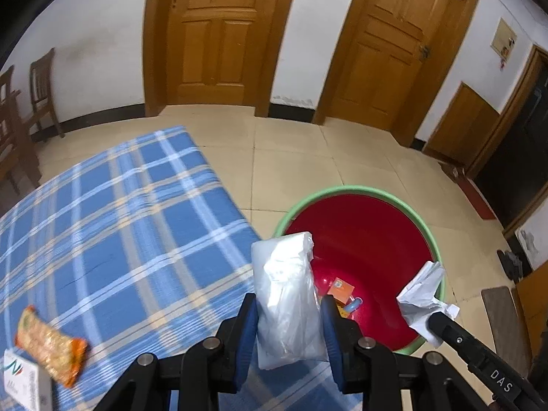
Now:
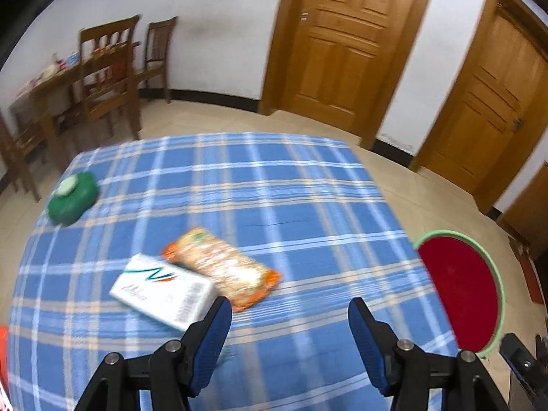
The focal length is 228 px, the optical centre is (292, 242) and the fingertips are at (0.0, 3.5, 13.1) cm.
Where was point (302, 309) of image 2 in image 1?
[116, 374]
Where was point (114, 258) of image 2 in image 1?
out of view
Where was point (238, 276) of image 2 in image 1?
[54, 354]
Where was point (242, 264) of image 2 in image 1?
[53, 341]
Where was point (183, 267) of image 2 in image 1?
[25, 356]
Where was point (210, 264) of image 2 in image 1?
[36, 347]
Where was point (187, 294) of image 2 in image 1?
[30, 383]
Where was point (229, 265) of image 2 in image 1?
[46, 344]
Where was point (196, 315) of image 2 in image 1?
[38, 402]
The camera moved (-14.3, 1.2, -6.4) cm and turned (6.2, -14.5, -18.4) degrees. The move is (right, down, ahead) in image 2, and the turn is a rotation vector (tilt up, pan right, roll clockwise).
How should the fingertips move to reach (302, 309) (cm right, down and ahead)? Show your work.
Same point in image 1: (116, 374)
Lens distortion: too large to triangulate
Depth by eye ≈ 20.2 cm
Right of the camera ≈ 0.9 cm
Down from the camera ≈ 6.1 cm
Offset = (right, down, depth) - fingertips = (0.9, 6.1, 20.2) - (0.0, 3.5, 13.1) = (0.9, 2.6, 7.1) cm
If I closed now, would that point be between the fingertips? no
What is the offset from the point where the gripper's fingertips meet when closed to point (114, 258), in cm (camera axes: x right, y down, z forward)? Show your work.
Same point in image 1: out of view, so can't triangulate
Depth by eye ≈ 18.9 cm
Right of the camera ≈ -19.2 cm
Down from the camera ≈ 1.7 cm
Offset = (right, down, depth) - fingertips = (-19.2, 1.7, 18.9) - (0.0, 3.5, 13.1) = (-19.2, -1.8, 5.8) cm
If I closed now, would that point be between the fingertips? no
